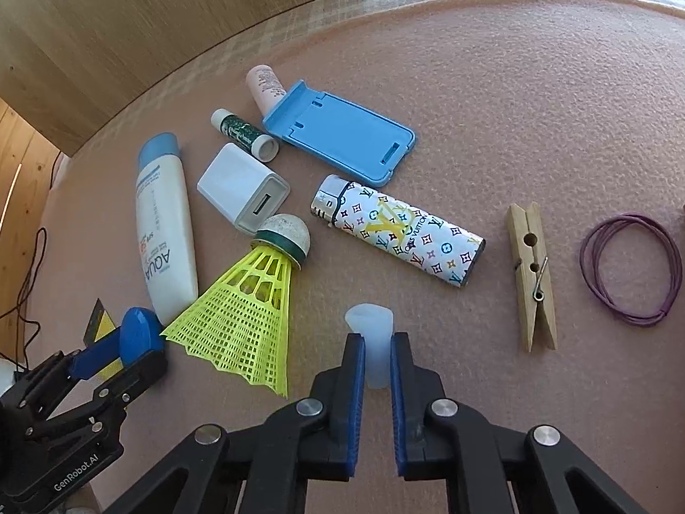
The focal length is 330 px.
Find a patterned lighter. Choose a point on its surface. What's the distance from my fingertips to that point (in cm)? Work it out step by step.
Where the fingertips would meet: at (378, 349), depth ~ 12.9 cm
Patterned lighter: at (398, 237), depth ~ 13.7 cm
Ahead = object depth - fingertip depth = 13.7 - 12.9 = 0.8 cm
Right of the fingertips ~ 0.8 cm
Down from the fingertips ~ -4.5 cm
Straight-line distance = sqrt(ahead**2 + right**2 + down**2) = sqrt(0.8**2 + 0.8**2 + (-4.5)**2) = 4.6 cm
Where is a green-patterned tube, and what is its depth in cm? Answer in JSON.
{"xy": [243, 134], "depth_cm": 17.9}
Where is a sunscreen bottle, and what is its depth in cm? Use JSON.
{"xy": [165, 229], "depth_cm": 16.9}
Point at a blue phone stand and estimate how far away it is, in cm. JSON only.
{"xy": [340, 131], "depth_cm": 15.9}
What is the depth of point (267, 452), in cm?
6.0
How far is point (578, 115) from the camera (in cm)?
13.4
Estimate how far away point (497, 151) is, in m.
0.143
